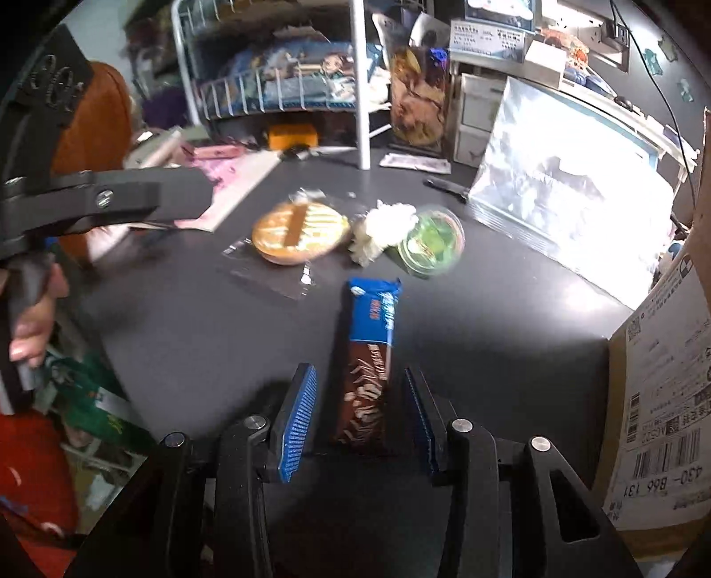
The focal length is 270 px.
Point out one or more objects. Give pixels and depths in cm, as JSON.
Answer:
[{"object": "pouch", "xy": [300, 231], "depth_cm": 19.4}]

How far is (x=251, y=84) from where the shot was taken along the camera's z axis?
11.31 inches

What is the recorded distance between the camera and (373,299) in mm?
157

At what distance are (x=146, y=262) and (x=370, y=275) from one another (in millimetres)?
231

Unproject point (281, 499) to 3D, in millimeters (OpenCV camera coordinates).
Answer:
(-35, 94, 103)

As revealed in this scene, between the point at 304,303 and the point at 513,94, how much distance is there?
285mm

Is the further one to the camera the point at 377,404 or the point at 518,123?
the point at 518,123

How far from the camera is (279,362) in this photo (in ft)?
0.493

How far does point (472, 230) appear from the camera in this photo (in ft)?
0.714

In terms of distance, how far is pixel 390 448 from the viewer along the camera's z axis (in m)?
0.118

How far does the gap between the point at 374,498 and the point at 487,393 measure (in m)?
0.080

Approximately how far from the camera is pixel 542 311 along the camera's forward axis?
0.529 ft

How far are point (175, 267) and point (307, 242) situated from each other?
133 mm

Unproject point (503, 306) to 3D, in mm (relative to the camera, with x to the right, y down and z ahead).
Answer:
(100, 2, 166)

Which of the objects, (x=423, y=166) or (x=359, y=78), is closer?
(x=359, y=78)

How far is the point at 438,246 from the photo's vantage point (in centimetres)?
17.2

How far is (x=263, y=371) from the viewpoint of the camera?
0.147 meters

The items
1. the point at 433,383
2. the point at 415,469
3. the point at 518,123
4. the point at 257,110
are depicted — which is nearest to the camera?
the point at 415,469
